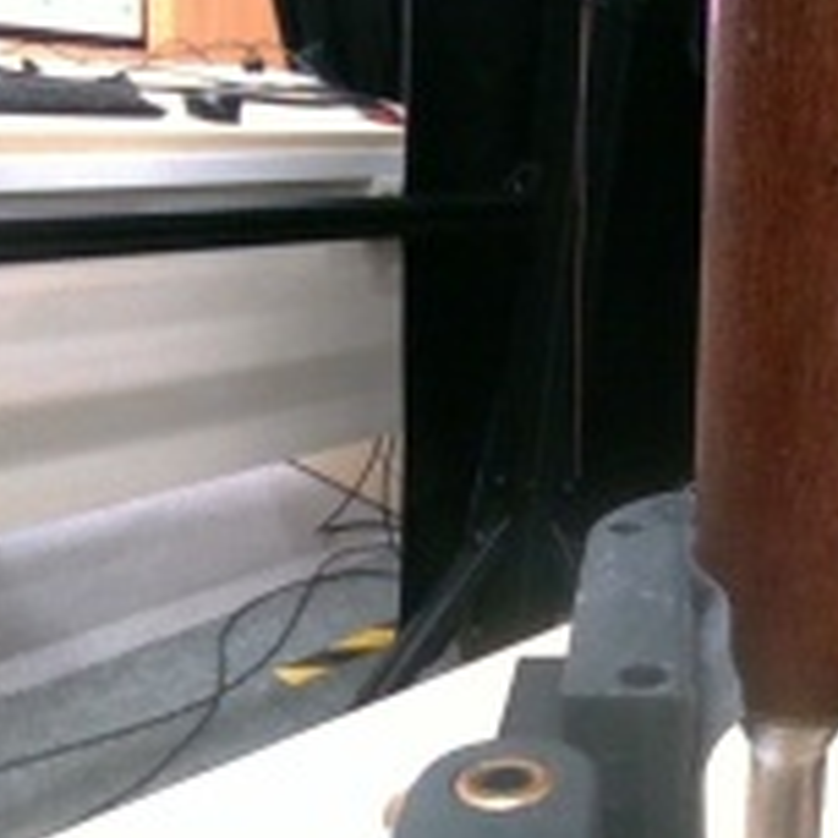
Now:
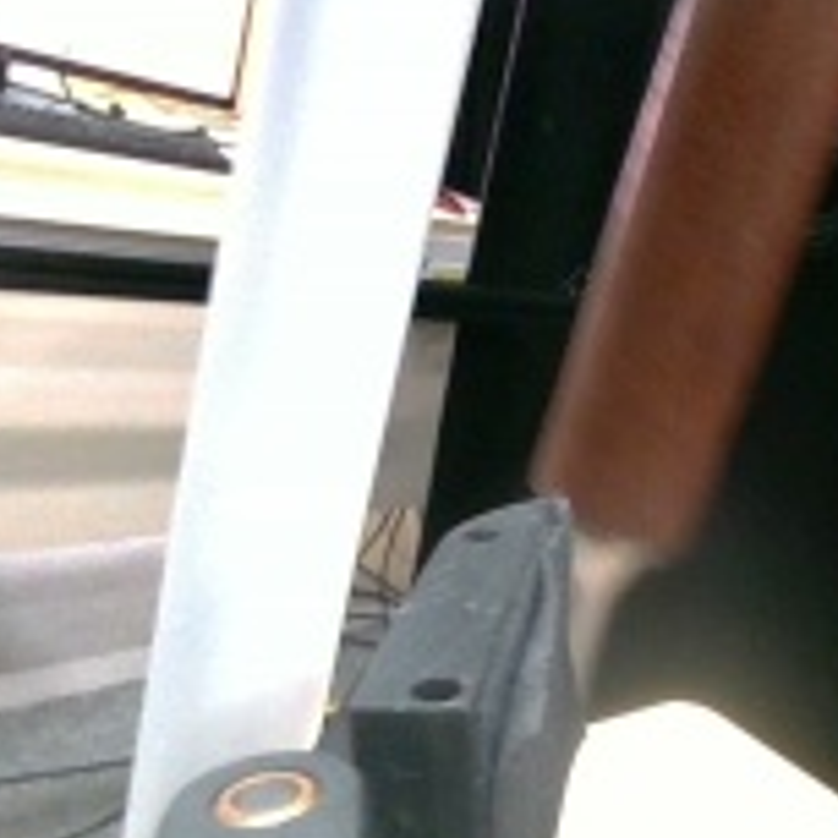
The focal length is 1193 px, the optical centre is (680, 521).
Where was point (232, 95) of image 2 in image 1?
[143, 34]
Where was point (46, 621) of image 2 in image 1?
[59, 595]
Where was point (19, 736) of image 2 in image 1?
[46, 711]
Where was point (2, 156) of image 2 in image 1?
out of view
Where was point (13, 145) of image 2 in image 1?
out of view
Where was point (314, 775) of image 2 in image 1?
on the gripper
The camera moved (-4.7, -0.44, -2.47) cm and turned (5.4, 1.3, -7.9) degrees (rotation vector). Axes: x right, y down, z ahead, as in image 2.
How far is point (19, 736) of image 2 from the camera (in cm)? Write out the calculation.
Same point in image 1: (46, 711)
Lens distortion: small
With the camera's turn undone = (46, 711) rotated by (-5.4, -1.3, 7.9) degrees = (-29, 737)
Parallax in x = -29 - 19 = -48 px
Pixels from centre = -29 - 680 = -709 px
Depth = (focal length × move right - pixels from centre × move ahead) / parallax = (1193 × (-4.7) - (-709) × (-2.47)) / (-48) = (-5607.1 - 1751.23) / (-48) = -7358.33 / (-48) = 153.3 cm
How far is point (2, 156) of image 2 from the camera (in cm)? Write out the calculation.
Same point in image 1: out of view, so can't triangulate
Estimated depth ≈ 126.8 cm
